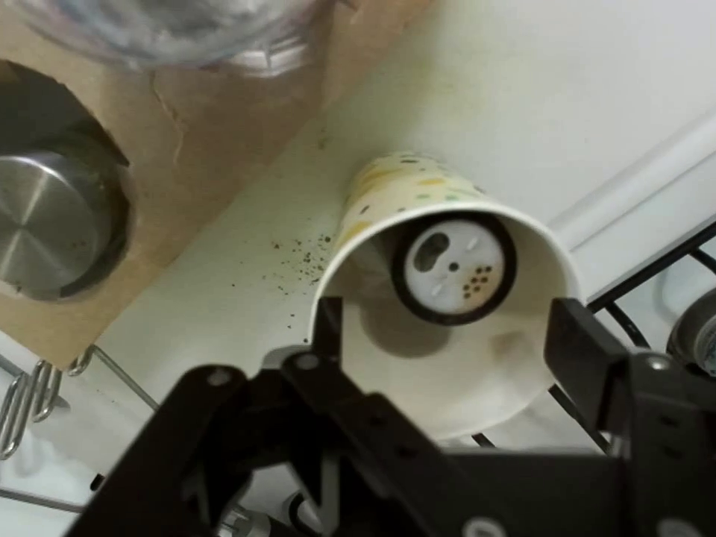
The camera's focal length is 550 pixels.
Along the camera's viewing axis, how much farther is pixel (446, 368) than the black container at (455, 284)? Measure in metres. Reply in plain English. About 0.052 m further away.
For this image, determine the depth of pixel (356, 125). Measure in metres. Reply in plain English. Depth: 0.249 m.
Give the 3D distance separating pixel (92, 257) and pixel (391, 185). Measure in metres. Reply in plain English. Looks like 0.102 m.
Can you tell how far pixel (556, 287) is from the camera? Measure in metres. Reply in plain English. Roughly 0.172 m.
